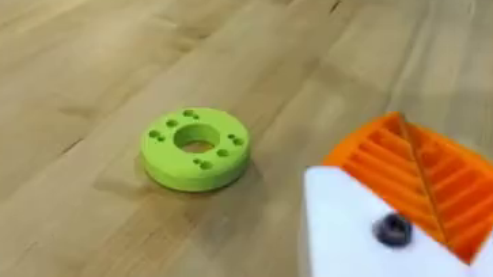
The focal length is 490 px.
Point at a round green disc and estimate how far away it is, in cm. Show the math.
Pixel: (196, 139)
Endpoints: (140, 149), (249, 149)
Size in the image = 249 - 140 = 109 px
Actual size ≈ 8.5 cm
Distance from the camera = focal length · actual size / size in the image = 490 · 8.5 / 109 = 38.2 cm
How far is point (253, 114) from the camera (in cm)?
46.6
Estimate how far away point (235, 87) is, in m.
0.499
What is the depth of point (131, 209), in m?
0.361
